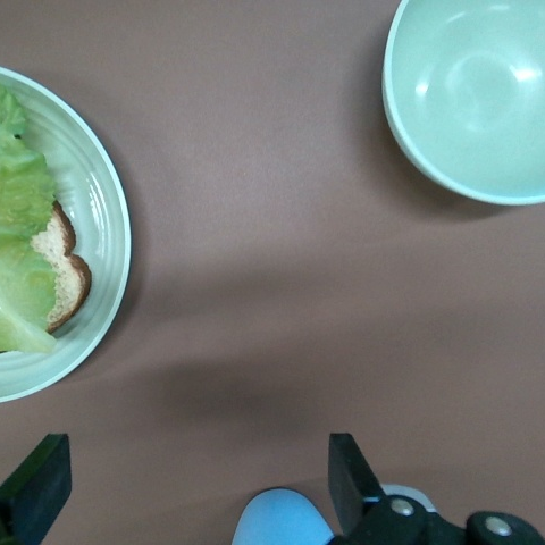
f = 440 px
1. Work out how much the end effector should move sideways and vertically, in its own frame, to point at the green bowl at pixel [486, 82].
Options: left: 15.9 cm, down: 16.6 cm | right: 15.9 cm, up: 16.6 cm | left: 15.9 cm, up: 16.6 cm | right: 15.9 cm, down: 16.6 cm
right: 15.9 cm, up: 16.6 cm
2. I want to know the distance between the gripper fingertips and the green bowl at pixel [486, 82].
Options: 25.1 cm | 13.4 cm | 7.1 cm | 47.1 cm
25.1 cm
